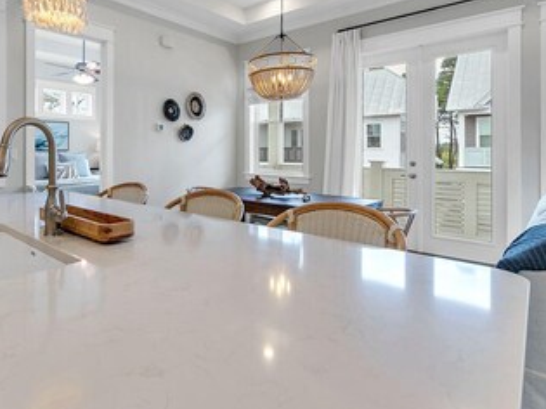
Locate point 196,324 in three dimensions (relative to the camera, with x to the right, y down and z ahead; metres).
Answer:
(-0.13, 0.18, 0.63)

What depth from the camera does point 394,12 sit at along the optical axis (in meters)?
4.43

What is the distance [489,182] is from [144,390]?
432 cm

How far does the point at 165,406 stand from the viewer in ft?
1.42

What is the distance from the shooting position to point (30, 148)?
297 centimetres

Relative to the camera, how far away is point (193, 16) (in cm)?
452

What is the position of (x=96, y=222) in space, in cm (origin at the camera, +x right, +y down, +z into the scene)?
(-53, 5, 111)

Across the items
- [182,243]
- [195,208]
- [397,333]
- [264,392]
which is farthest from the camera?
[195,208]

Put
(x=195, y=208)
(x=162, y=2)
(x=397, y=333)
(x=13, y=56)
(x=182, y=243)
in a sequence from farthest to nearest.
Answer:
(x=162, y=2) > (x=13, y=56) > (x=195, y=208) > (x=182, y=243) > (x=397, y=333)

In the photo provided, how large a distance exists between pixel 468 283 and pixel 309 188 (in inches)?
165

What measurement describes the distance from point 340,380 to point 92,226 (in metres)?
0.81

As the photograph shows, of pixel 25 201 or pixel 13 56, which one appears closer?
pixel 25 201

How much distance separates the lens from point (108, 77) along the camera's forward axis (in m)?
3.77

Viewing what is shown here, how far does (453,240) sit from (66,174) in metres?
5.33

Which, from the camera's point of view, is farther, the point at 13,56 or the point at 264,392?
the point at 13,56

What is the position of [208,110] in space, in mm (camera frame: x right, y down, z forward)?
(-883, -1228, 5088)

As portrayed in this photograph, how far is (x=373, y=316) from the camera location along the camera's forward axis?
0.75 meters

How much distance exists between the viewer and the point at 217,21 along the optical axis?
4751 millimetres

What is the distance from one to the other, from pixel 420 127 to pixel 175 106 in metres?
2.58

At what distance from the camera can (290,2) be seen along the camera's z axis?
179 inches

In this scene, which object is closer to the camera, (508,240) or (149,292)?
(149,292)

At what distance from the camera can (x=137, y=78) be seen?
4.11m

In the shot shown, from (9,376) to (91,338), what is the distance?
124mm
